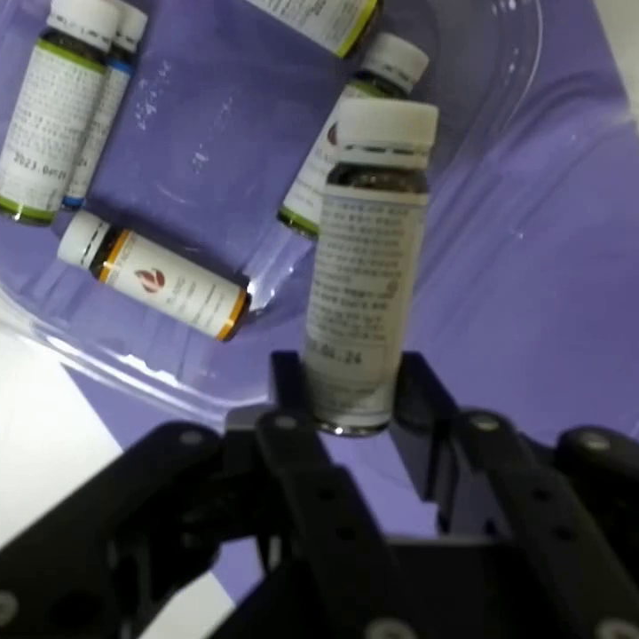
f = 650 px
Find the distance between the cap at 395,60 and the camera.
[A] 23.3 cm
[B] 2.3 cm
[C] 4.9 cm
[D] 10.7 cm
A
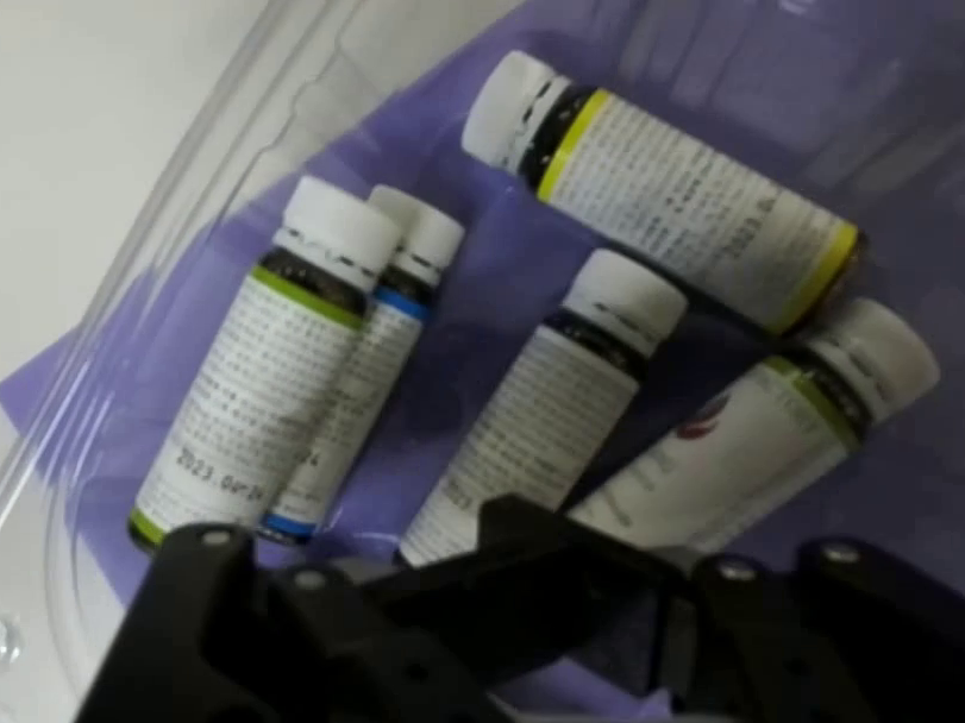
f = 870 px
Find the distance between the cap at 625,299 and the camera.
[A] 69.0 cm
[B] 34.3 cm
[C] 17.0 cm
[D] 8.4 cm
C
